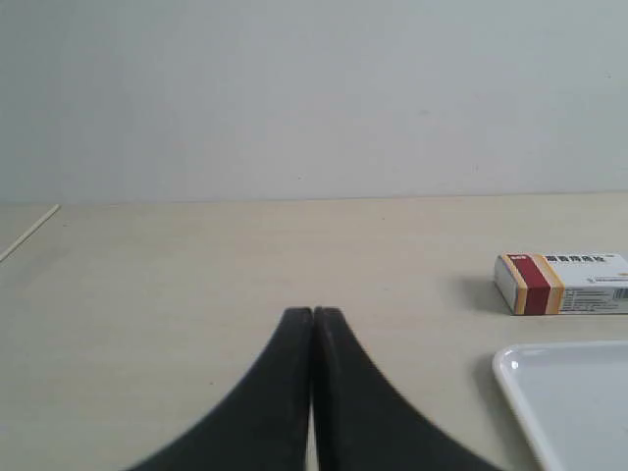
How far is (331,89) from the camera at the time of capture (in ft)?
1.882

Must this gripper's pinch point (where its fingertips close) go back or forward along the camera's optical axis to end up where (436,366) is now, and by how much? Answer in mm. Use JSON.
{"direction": "forward", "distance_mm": 267}

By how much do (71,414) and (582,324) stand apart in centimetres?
42.0

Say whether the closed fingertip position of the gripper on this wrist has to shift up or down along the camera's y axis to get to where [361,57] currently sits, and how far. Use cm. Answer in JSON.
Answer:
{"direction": "up", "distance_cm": 21.1}

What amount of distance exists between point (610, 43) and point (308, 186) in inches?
15.15

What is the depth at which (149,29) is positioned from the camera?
544 mm

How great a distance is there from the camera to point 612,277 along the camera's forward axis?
17.13 inches

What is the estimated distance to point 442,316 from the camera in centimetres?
44.0

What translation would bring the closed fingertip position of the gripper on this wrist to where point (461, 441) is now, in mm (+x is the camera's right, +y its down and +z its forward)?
(98, 120, 207)

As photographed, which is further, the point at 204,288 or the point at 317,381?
the point at 204,288

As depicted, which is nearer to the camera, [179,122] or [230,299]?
[230,299]

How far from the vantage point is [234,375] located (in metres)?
0.387

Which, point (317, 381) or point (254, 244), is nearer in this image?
point (317, 381)

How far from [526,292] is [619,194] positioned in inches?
12.63

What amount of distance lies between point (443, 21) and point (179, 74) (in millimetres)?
305

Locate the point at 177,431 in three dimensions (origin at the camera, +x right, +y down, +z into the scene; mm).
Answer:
(-95, 153, 344)

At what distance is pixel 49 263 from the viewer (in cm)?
55.3

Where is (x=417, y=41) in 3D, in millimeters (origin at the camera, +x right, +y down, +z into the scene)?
(118, -193, 544)

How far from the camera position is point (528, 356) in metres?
0.386

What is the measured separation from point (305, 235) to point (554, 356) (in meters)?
0.295

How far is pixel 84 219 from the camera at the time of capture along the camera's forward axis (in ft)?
2.138

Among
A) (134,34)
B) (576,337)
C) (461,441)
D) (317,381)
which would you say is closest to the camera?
(317,381)

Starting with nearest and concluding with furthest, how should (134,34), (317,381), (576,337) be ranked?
(317,381) → (576,337) → (134,34)

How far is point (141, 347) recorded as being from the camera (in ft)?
1.382

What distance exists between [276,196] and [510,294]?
0.327 meters

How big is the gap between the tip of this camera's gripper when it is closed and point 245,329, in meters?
0.331

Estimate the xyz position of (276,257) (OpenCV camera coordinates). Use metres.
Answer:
(-0.040, 0.049, 0.542)
